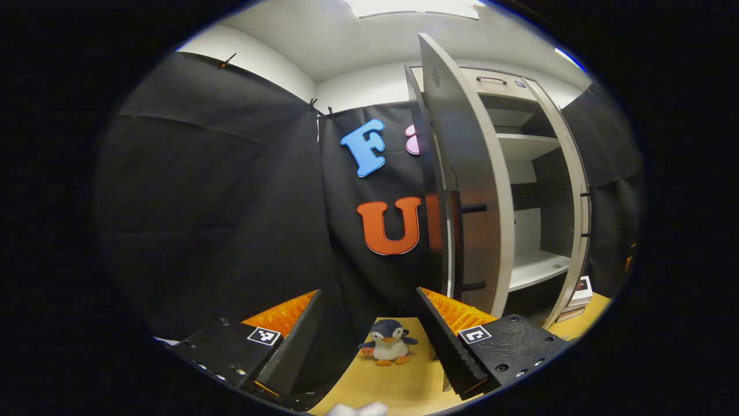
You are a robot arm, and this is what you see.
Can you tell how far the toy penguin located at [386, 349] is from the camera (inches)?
18.6 inches
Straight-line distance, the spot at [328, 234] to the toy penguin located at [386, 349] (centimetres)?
73.9 centimetres
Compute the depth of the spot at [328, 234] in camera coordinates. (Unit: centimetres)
101.9 centimetres
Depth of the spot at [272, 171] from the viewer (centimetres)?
70.6 centimetres
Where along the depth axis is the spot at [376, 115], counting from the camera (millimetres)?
1018 millimetres
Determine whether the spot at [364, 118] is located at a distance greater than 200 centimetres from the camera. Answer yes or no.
no
